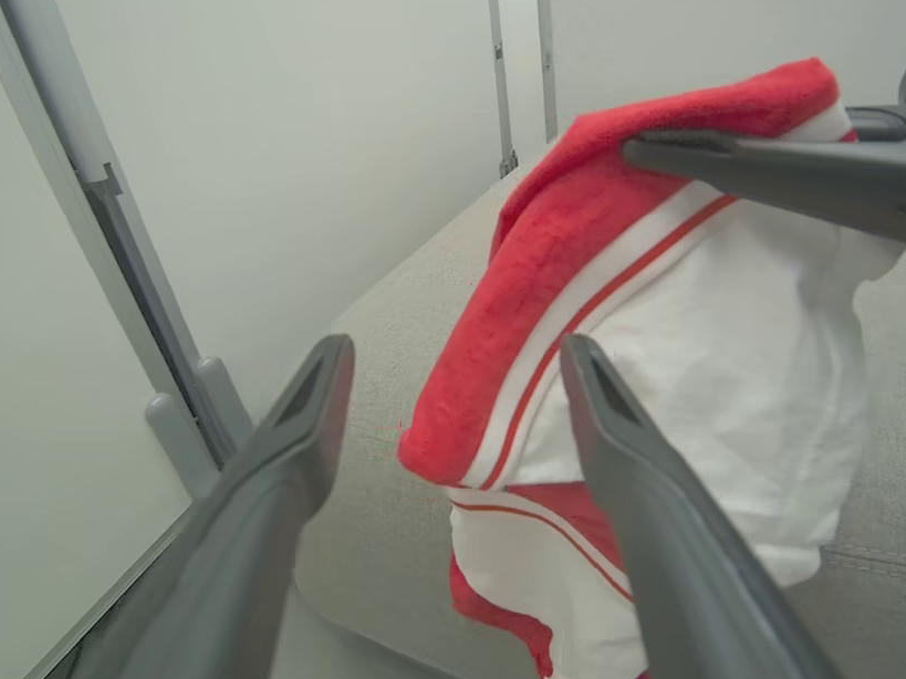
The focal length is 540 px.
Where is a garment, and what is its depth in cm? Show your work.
Pixel: (706, 281)
Endpoints: (472, 295), (856, 465)
Size in pixels = sqrt((856 - 472)**2 + (465 - 295)**2) = 420 px
True size ~ 12.8 cm
Distance = focal length * true size / size in pixels = 540 * 12.8 / 420 = 16.5 cm
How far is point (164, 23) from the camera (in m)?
0.60
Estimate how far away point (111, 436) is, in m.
0.59
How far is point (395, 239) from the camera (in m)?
1.07
